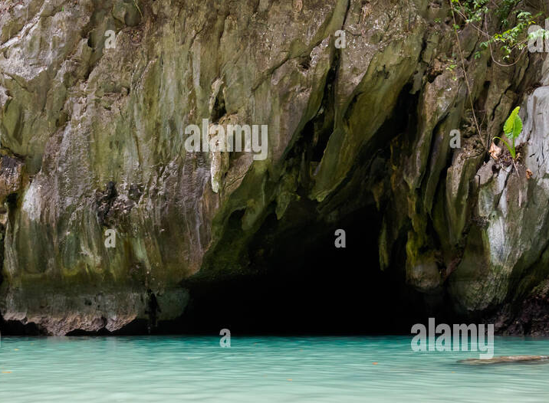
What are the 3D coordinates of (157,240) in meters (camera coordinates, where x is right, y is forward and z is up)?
(-1.93, 12.12, -0.64)

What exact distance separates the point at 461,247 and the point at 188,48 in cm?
541

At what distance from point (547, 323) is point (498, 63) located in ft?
13.2

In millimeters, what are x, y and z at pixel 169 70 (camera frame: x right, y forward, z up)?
(-1717, 11985, 2157)

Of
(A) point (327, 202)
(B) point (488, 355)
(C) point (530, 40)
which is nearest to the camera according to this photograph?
(B) point (488, 355)

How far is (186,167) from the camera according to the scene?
11.9m

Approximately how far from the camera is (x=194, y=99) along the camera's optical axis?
11889 millimetres

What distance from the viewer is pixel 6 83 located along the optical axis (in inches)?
483

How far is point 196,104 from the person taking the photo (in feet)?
39.0

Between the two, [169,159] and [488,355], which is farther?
[169,159]

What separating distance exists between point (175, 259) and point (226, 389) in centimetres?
707

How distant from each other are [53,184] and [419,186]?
6.04 meters

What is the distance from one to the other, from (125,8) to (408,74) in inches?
189

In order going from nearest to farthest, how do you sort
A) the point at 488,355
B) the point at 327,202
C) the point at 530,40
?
the point at 488,355
the point at 530,40
the point at 327,202

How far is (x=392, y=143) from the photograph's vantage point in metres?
12.3

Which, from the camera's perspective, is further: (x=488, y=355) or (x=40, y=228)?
(x=40, y=228)

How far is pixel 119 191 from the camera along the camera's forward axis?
12.2 meters

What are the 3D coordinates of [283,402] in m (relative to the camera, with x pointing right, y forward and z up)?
(0.05, 4.56, -1.22)

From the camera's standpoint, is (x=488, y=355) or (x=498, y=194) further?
(x=498, y=194)

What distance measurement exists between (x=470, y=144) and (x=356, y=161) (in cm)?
182

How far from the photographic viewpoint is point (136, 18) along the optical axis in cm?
1226

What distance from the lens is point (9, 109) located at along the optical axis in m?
12.2

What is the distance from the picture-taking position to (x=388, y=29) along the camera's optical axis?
11.3 meters
